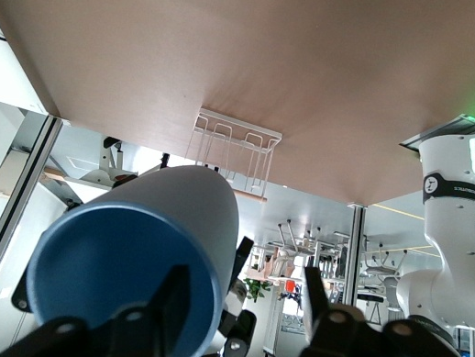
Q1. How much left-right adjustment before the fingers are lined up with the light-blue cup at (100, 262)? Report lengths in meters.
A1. 0.080 m to the left

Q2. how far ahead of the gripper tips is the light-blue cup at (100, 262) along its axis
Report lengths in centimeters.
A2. 2.6 cm

